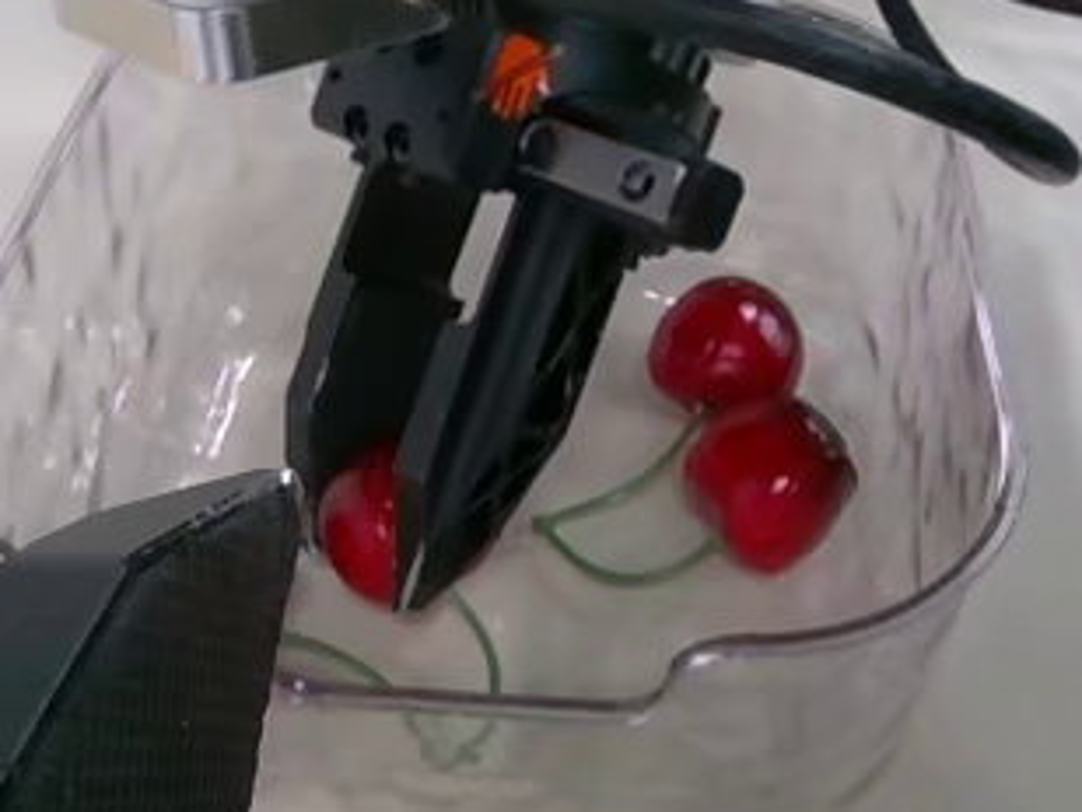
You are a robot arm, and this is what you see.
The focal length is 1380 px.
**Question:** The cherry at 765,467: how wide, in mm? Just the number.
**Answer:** 29

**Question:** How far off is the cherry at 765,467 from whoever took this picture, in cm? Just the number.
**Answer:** 25

